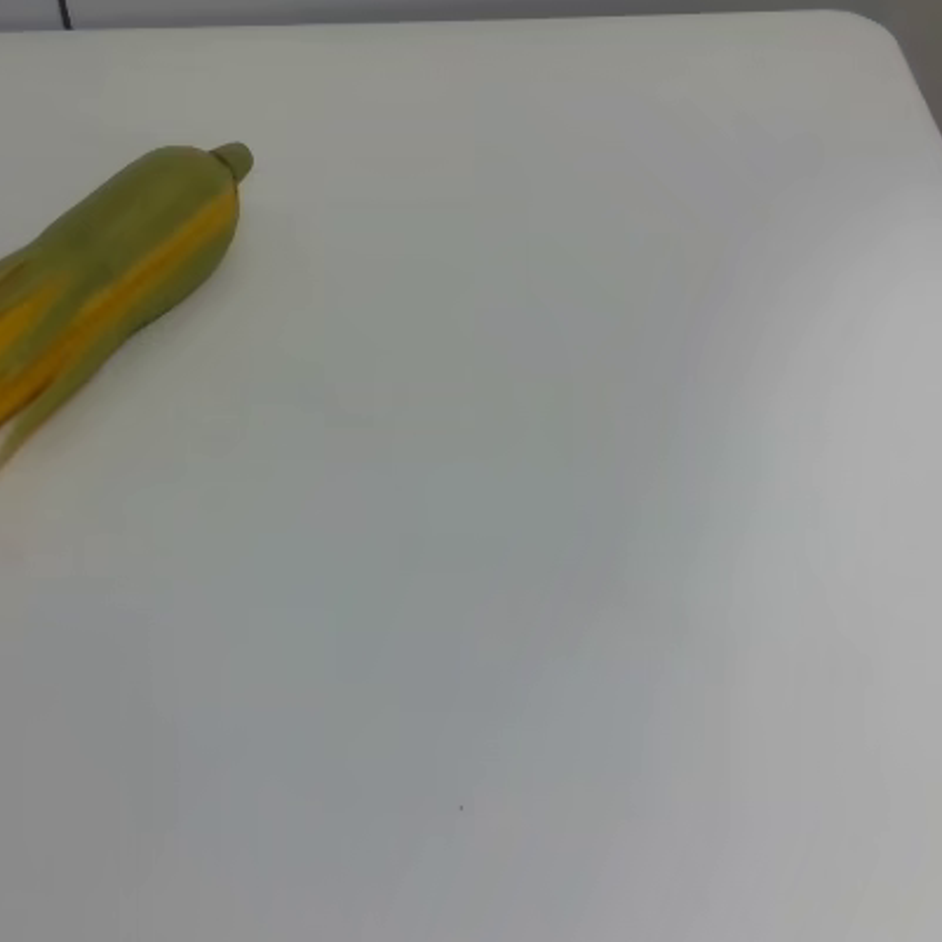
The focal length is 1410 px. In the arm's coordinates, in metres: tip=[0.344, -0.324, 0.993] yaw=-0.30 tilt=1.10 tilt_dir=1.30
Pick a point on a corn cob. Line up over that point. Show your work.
Corn cob: at (43, 306)
Going straight down, the gripper lands: below the image
Gap right in the image ≈ -0.161 m
Gap up in the image ≈ 0.310 m
Image right, in the arm's axes = (cos(yaw), sin(yaw)) = (cos(-0.30), sin(-0.30)) = (0.955, -0.296)
Image up, in the arm's axes = (-sin(yaw), cos(yaw)) = (0.296, 0.955)
Move = gap right × image right + gap up × image up = -0.161 × (0.955, -0.296) + 0.310 × (0.296, 0.955) = (-0.062, 0.344) m
New position = tip + move = (0.344, -0.324) + (-0.062, 0.344) = (0.282, 0.020) m
Length of the move = √((-0.062)² + 0.344²) = 0.350 m
Lined up before moving (within 0.02 m)? 0.350 ≥ 0.02, so no
